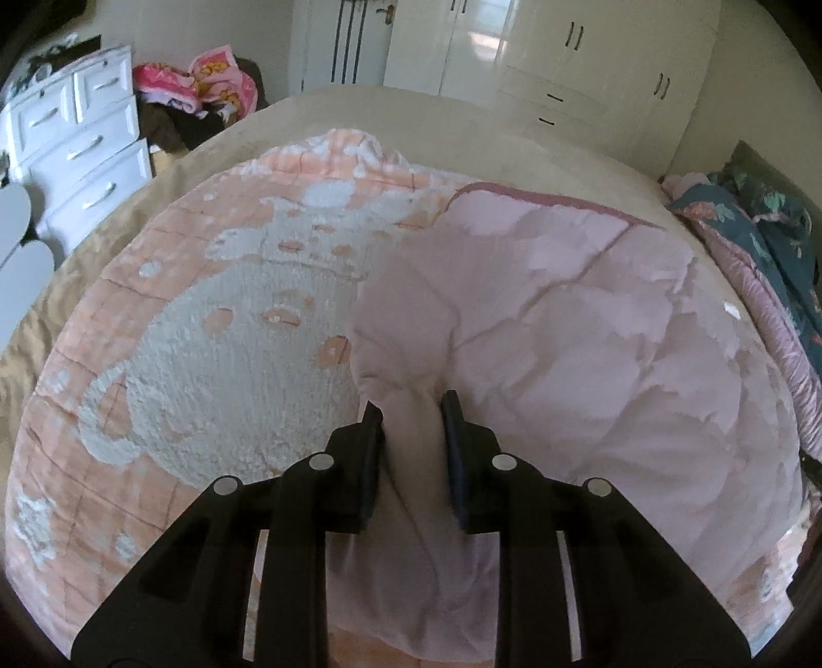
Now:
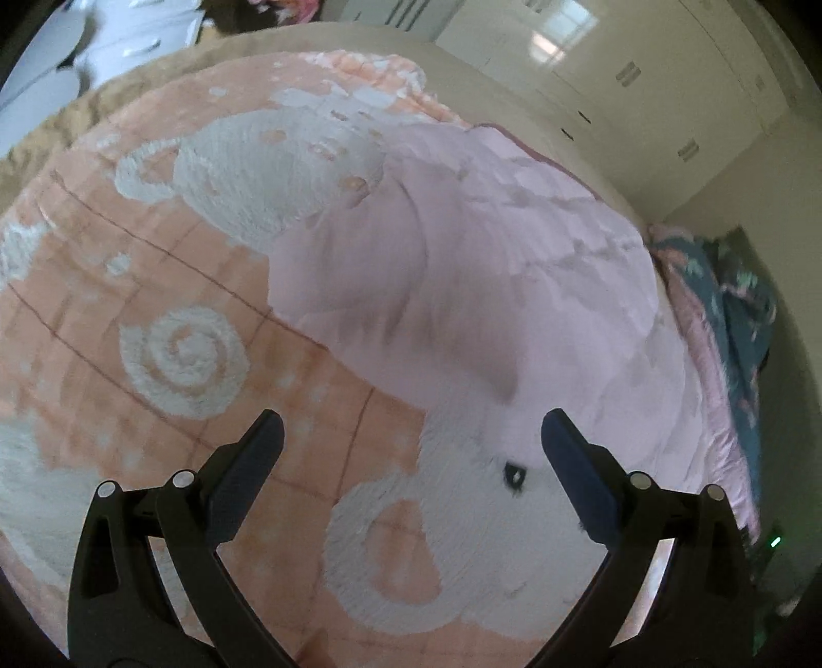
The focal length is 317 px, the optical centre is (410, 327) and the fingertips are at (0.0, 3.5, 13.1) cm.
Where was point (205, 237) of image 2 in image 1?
[188, 503]
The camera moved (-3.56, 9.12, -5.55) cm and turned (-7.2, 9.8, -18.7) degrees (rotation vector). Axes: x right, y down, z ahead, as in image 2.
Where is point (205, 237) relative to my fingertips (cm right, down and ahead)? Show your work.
Match in image 1: (188, 503)
Lens distortion: too large to triangulate
Depth by eye ≈ 16.0 cm
Right of the camera ≈ -12.7 cm
Down from the camera ≈ -5.6 cm
From the fingertips = (right, down, depth) - fingertips = (-12.7, -5.6, 16.0) - (0.0, 3.5, 13.1) = (-12.7, -9.1, 2.9) cm
Between the fingers? no
